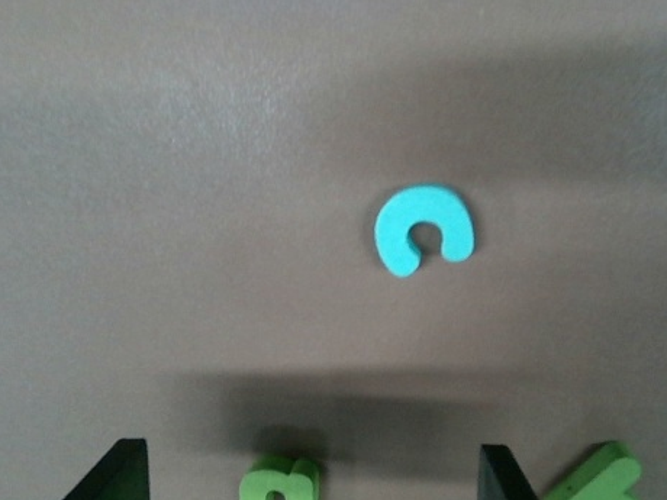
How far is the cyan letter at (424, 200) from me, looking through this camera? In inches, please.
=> 5.6 inches
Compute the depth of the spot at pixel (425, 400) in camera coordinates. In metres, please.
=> 0.161 metres
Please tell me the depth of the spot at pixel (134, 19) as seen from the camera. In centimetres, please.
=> 15.1 centimetres
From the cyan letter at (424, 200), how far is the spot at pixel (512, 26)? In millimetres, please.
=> 47 millimetres
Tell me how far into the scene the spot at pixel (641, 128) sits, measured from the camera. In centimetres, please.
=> 13.6 centimetres
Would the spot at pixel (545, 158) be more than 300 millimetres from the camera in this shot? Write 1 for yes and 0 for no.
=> 0
